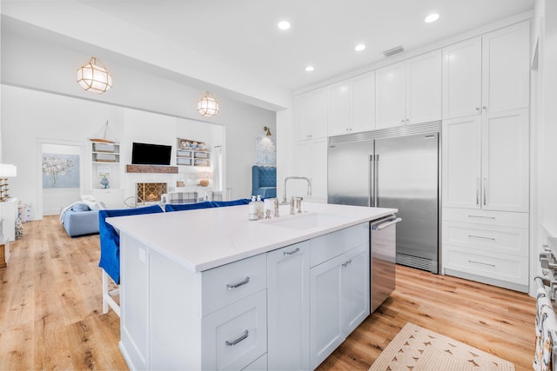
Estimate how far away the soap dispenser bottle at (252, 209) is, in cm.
176.6
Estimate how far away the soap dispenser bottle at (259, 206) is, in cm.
180.2
